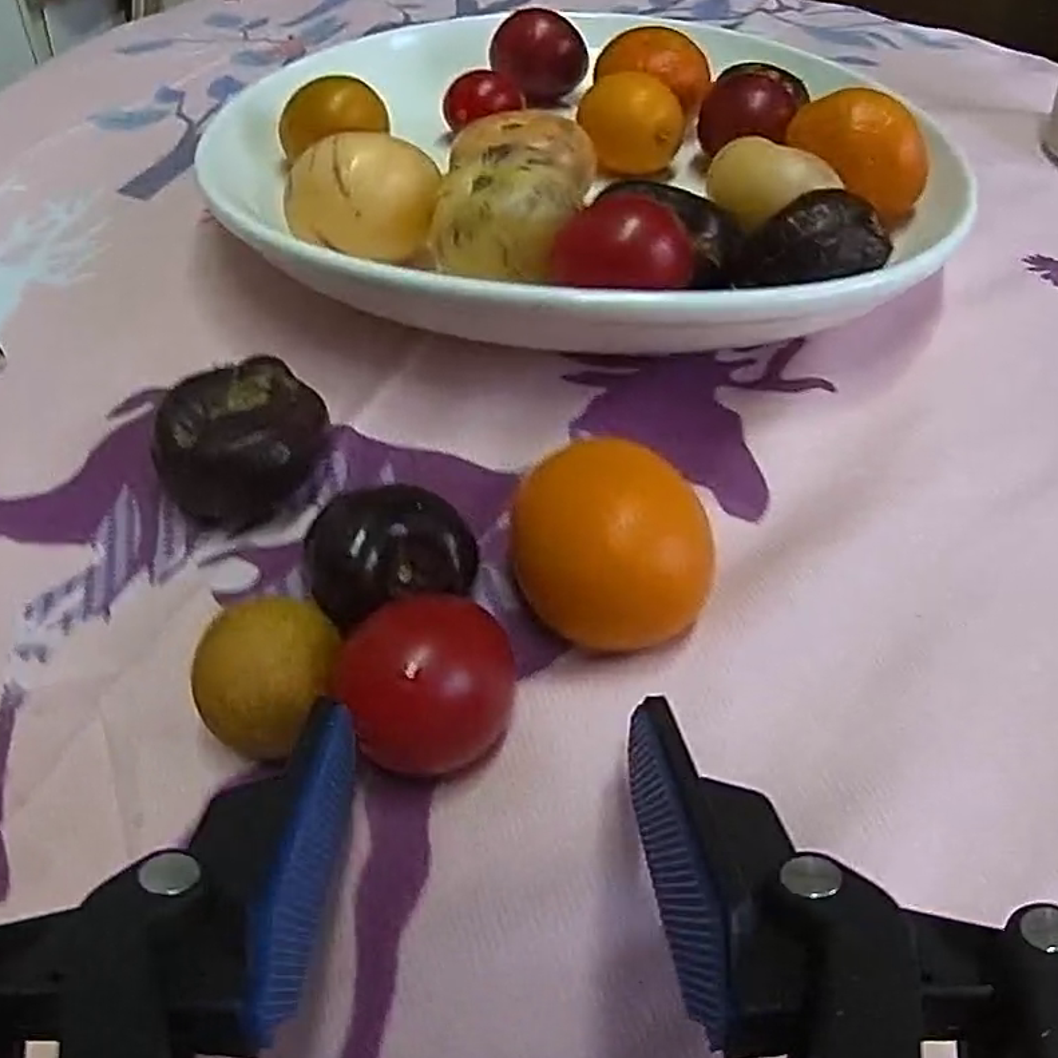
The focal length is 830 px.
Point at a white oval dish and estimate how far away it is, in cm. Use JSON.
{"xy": [944, 242], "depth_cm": 18.1}
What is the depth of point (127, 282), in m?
0.245
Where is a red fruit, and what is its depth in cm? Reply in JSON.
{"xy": [426, 684], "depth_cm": 12.2}
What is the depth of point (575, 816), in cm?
13.1
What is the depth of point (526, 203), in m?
0.180
